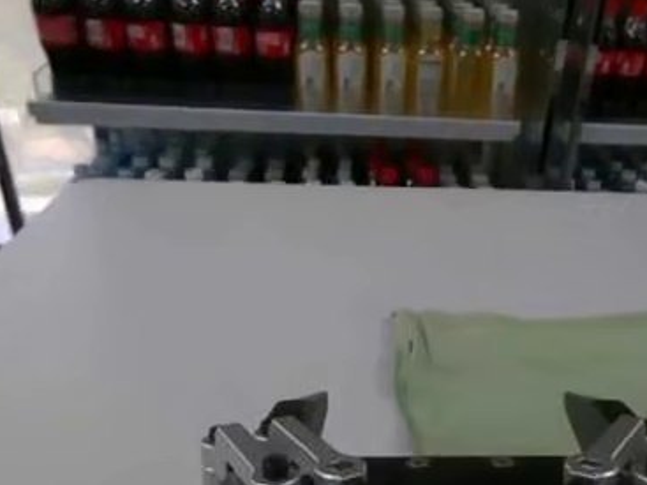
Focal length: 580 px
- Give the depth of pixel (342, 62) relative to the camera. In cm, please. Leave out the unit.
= 108.1
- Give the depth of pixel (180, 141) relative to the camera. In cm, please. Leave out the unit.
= 132.2
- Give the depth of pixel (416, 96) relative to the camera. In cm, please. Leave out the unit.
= 110.6
